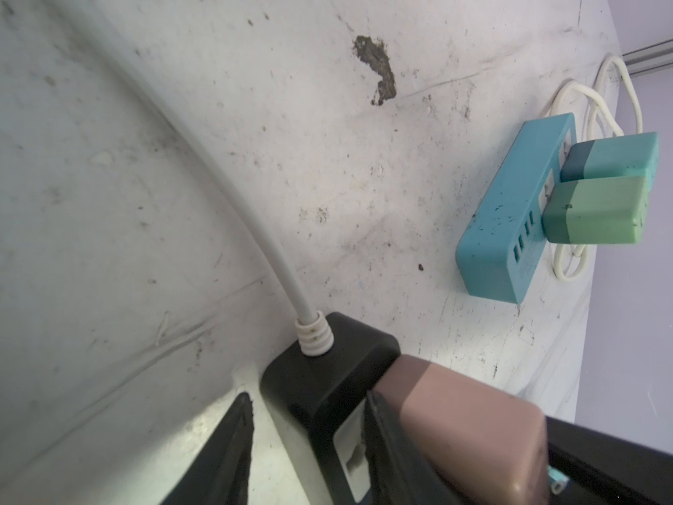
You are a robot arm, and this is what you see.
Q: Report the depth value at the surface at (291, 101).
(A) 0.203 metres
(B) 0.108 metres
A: B
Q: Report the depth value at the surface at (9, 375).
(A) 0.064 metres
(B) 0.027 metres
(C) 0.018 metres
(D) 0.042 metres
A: A
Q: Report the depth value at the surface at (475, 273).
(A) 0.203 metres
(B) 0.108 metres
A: A
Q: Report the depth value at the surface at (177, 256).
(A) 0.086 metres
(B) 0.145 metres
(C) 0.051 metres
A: A
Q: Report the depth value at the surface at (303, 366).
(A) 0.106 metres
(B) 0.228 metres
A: A
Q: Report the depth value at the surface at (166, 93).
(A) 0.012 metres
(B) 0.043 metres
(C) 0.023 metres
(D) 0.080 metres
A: D
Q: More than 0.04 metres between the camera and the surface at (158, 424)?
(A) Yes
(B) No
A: A
